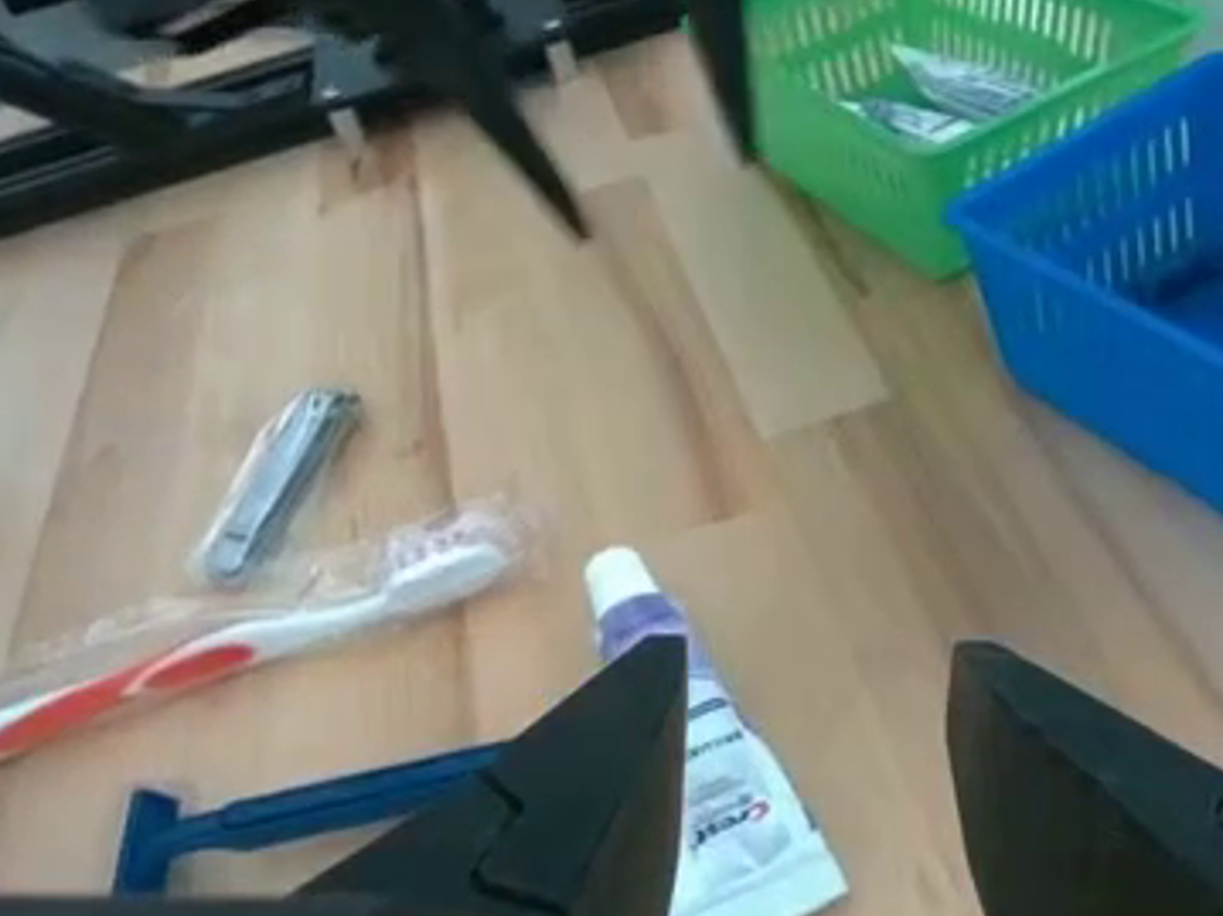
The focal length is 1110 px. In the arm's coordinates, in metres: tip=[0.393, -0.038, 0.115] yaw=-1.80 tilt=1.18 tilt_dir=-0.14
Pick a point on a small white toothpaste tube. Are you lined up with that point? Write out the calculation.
Small white toothpaste tube: at (761, 880)
Spot straight below the gripper: below the image
Gap right in the image ~ -0.029 m
Gap up in the image ~ 0.040 m
Image right, in the arm's axes = (cos(yaw), sin(yaw)) = (cos(-1.80), sin(-1.80)) = (-0.227, -0.974)
Image up, in the arm's axes = (-sin(yaw), cos(yaw)) = (0.974, -0.227)
Move = gap right * image right + gap up * image up = -0.029 * (-0.227, -0.974) + 0.040 * (0.974, -0.227) = (0.046, 0.019) m
Target = tip + move = (0.393, -0.038) + (0.046, 0.019) = (0.439, -0.019) m
Distance to move = sqrt(0.046**2 + 0.019**2) = 0.050 m
Lined up (within 0.02 m)? 0.050 >= 0.02, so no
